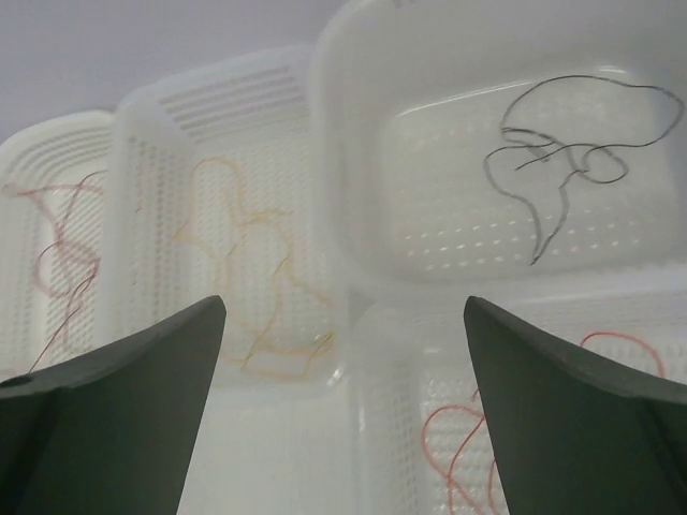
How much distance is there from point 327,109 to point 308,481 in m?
0.376

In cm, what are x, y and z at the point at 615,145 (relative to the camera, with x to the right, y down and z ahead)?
(28.4, -12.1, 43.6)

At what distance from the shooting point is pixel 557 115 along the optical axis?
46.0 centimetres

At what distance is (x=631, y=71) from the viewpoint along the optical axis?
442 mm

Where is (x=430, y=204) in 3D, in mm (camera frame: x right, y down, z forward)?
(95, -63, 466)

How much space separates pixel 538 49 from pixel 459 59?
8.3 cm

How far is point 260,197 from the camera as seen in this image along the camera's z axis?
0.527m

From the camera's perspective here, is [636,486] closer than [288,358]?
Yes

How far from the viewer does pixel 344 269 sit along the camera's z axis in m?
0.321

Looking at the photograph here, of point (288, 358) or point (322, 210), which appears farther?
point (288, 358)

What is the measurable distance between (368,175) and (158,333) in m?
0.381

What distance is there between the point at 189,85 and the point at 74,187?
0.286 metres

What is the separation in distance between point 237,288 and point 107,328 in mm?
144

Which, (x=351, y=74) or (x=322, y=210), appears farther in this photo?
(x=351, y=74)

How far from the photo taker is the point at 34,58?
44.9 cm

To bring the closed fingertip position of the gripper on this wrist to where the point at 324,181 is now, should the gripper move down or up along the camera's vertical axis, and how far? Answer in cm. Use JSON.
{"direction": "up", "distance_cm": 8.4}

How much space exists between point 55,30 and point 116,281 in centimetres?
25.8

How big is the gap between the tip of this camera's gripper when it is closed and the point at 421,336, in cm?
27.0

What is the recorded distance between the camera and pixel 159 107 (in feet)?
1.638

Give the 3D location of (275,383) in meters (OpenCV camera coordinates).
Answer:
(-0.062, 0.108, 0.365)

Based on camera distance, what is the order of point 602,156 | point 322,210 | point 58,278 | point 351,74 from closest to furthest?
point 322,210 → point 351,74 → point 602,156 → point 58,278

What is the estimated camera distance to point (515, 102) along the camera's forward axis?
1.548ft

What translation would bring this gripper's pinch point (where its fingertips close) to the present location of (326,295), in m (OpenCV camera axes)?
(-0.020, 0.022, 0.322)

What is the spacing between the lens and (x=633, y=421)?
62mm

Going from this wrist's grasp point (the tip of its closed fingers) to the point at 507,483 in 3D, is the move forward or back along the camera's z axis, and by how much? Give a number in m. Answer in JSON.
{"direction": "back", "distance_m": 0.037}

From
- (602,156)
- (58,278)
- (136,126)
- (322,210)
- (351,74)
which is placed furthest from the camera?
(58,278)

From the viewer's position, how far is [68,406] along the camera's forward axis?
0.221ft
